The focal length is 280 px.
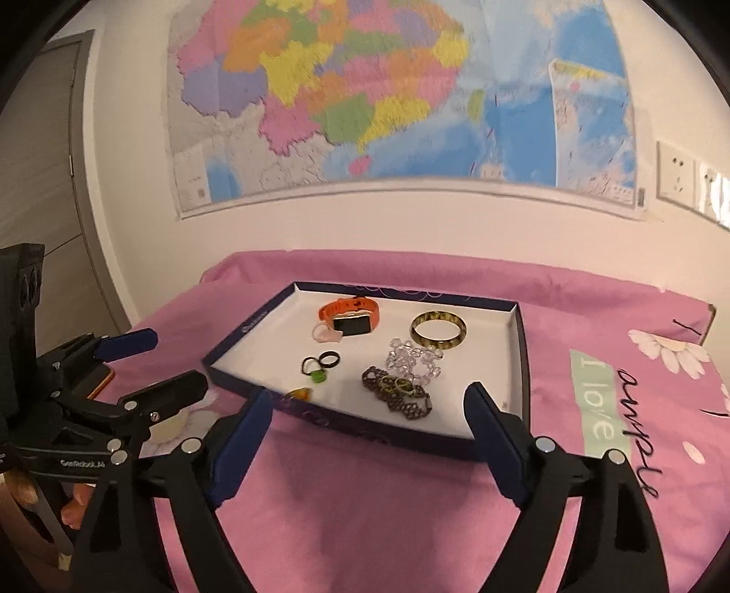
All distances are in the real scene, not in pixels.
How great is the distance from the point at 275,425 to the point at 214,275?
0.464 m

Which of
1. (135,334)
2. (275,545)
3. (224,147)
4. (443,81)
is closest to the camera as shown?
(275,545)

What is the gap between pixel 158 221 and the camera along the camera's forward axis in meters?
0.620

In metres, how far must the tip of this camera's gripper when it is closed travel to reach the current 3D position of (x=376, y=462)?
0.087

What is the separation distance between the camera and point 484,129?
10.95 inches

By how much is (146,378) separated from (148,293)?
852 mm

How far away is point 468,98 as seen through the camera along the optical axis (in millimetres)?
261

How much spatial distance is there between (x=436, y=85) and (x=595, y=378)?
390mm

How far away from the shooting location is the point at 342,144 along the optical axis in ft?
1.178

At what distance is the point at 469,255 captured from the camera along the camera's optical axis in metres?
0.379

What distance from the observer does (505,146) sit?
0.920 feet

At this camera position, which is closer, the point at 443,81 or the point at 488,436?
the point at 488,436

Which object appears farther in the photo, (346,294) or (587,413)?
(346,294)

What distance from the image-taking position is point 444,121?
29.2 cm

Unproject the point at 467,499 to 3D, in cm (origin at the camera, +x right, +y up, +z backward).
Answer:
(6.6, -12.0, -14.6)

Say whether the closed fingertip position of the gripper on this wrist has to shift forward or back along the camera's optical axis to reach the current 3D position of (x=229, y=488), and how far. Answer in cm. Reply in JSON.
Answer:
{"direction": "back", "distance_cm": 7.0}

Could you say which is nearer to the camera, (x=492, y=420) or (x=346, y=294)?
(x=492, y=420)

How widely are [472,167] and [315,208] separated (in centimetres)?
25.6

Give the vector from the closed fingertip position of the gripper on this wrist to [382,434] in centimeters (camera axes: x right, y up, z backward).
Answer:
(1.0, -4.8, -5.6)

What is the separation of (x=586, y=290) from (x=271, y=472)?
0.429 m

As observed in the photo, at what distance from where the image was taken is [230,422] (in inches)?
2.98

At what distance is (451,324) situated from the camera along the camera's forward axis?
313 millimetres

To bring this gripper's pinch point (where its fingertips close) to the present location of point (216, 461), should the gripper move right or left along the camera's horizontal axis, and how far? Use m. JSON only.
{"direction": "left", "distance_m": 0.041}

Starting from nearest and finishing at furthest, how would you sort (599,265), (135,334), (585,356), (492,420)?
(492,420) < (135,334) < (585,356) < (599,265)

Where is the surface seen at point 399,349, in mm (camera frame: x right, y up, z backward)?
(33, -33, -279)

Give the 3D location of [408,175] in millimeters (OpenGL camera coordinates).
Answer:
(58, 196, -353)

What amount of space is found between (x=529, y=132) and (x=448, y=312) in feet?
0.863
